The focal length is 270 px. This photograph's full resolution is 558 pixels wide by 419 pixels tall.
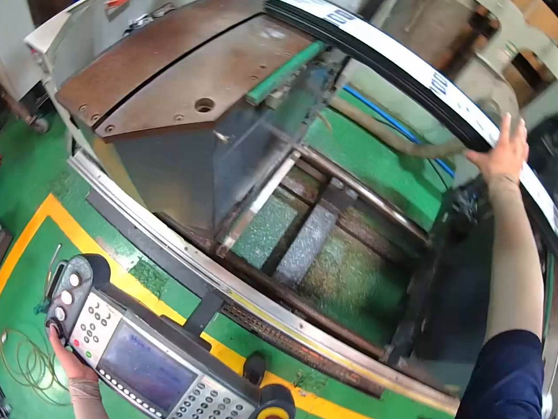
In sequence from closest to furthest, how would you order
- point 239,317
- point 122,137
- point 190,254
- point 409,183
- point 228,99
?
1. point 122,137
2. point 228,99
3. point 190,254
4. point 239,317
5. point 409,183

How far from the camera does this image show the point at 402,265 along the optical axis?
60.29 inches

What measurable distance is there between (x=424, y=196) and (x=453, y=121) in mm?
1630

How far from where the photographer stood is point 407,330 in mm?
979

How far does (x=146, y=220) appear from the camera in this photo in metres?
0.938

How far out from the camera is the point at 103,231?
4.442 feet

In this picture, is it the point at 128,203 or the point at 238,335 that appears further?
the point at 238,335

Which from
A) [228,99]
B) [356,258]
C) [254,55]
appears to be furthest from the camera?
[356,258]

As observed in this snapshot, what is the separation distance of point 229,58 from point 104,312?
0.509m

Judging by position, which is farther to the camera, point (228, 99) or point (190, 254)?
point (190, 254)

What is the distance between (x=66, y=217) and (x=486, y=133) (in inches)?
78.71

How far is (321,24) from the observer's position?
452mm

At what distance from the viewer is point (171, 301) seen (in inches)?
50.50

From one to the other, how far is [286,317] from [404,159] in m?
1.778

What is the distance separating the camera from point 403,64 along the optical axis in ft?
1.434

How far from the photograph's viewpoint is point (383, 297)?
1.534 m

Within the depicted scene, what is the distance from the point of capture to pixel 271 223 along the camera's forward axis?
5.252 feet

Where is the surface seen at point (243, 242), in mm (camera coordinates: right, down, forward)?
(-200, 184, 1502)

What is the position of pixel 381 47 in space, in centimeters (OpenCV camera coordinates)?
(20.1, -32.3, 44.1)

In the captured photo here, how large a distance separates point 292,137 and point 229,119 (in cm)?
76.1

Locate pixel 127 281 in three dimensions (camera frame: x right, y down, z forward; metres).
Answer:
(-0.826, 0.381, 1.269)

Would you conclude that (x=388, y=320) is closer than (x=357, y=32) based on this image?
No

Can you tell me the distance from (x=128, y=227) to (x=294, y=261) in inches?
33.83
